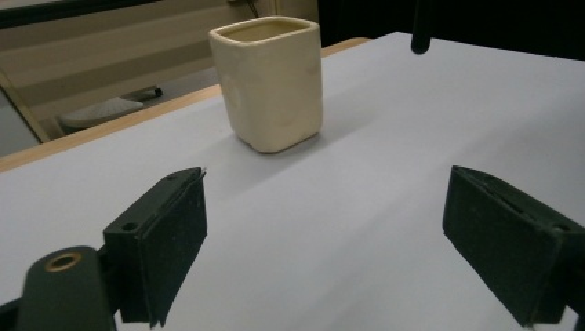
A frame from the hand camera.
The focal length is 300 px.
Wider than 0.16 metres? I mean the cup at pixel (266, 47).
No.
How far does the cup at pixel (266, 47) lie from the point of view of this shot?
It's 230 millimetres away.
